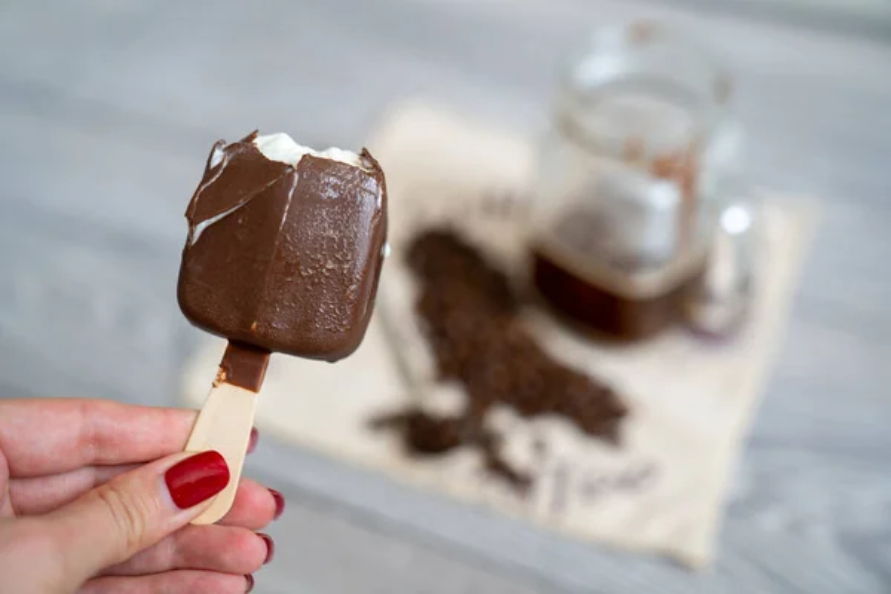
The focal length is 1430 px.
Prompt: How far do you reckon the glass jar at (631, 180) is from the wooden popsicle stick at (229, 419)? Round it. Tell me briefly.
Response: Around 8 in.

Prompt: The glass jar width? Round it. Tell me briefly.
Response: 3 in

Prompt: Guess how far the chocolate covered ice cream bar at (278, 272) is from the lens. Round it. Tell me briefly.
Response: Approximately 15 in.

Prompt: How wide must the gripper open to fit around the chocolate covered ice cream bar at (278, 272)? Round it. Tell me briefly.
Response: 2 in

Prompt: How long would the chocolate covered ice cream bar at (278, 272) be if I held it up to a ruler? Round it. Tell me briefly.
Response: close to 4 in

